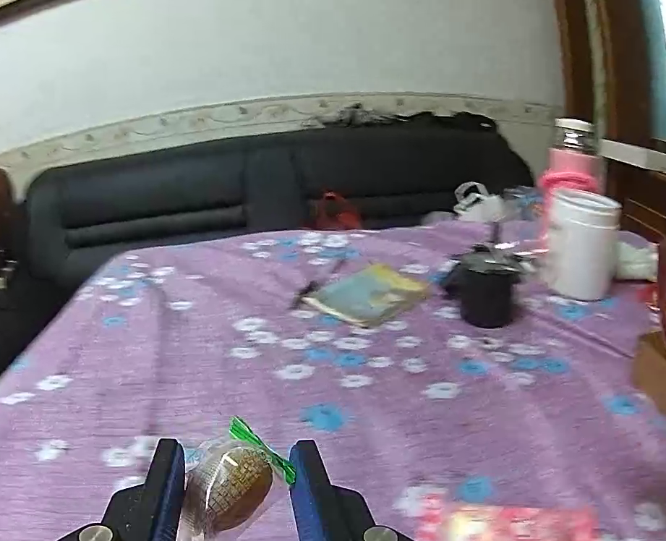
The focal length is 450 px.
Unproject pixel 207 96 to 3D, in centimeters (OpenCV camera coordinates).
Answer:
(-42.8, -65.2, 150.3)

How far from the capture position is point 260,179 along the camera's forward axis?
4.519 feet

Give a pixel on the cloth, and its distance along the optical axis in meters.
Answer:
(169,343), 0.360 meters

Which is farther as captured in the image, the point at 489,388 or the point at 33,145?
the point at 33,145

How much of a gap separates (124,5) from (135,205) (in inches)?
31.79

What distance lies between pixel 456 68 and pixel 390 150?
0.54m

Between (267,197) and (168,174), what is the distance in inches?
13.10

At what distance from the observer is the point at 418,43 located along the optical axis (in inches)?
61.45

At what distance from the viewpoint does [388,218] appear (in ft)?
4.74

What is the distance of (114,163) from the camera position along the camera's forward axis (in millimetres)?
1371

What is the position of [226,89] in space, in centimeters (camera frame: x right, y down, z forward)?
(-35.6, -67.5, 150.8)

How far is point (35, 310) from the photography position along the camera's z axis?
1.11m

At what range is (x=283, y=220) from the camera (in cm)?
136.0

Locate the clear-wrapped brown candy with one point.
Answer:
(231, 486)

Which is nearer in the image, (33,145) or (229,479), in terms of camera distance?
(229,479)

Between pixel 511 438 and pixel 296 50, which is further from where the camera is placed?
pixel 296 50

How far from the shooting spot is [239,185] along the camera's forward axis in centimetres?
137.8

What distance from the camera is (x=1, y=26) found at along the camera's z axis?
1213 mm

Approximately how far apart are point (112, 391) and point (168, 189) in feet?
3.84
